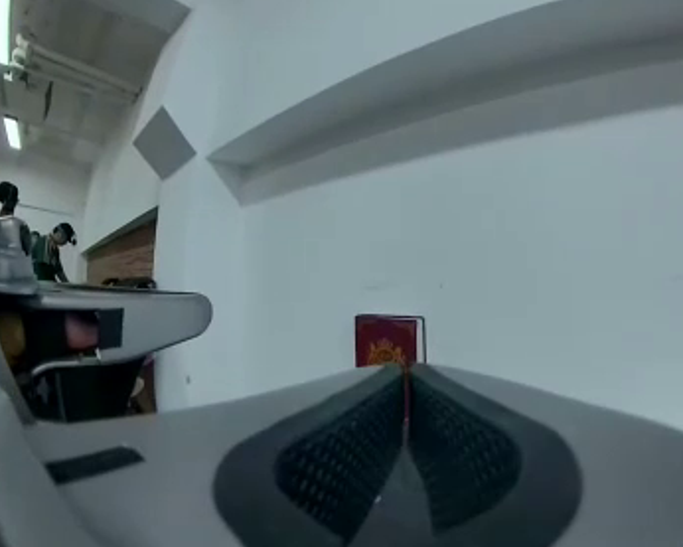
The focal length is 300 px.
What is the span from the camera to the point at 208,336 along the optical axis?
0.99 m

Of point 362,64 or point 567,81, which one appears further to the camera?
point 362,64

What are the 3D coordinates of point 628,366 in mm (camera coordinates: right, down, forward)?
(454, 181, 353)

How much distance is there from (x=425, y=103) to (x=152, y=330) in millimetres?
662

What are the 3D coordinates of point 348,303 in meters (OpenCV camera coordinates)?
(0.016, 0.073, 0.742)

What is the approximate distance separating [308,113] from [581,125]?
2.046ft

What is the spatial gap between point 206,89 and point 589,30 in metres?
1.17

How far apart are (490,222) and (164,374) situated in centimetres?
122.6

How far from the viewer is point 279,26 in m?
0.73

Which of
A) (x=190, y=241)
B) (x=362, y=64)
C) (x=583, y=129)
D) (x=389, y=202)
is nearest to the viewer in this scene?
(x=583, y=129)

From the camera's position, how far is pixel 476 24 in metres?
0.35

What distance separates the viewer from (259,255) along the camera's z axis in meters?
0.99

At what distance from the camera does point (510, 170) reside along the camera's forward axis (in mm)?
473

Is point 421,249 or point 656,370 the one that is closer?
point 656,370

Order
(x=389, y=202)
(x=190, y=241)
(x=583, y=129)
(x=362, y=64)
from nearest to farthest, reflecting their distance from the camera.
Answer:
(x=583, y=129), (x=362, y=64), (x=389, y=202), (x=190, y=241)

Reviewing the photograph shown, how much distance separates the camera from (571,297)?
1.367 ft

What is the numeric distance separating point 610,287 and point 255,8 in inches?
54.70

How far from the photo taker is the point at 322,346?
31.57 inches

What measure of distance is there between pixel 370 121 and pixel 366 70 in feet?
0.60

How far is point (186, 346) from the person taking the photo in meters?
0.95

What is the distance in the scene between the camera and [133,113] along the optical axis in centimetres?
243.1

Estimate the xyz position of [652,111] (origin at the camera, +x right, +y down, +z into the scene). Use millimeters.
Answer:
(523, -256, 284)
